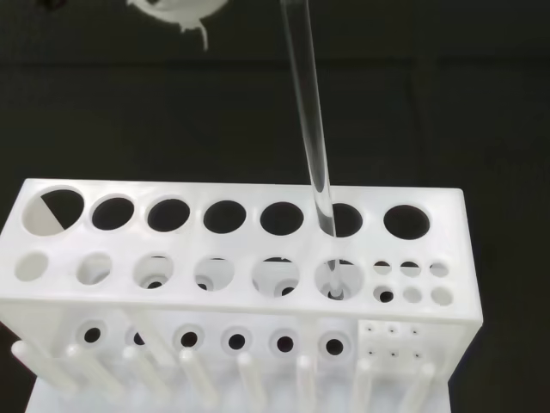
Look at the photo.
| the spot at pixel <469, 295> depth estimate (cm) | 22.4 |
| the rack near <240, 249> or the rod near <308, 128> farther away | rack |
| the spot at pixel <293, 254> range from camera (cm) | 24.2 |
| depth of the spot at pixel <406, 137> (cm) | 40.1 |
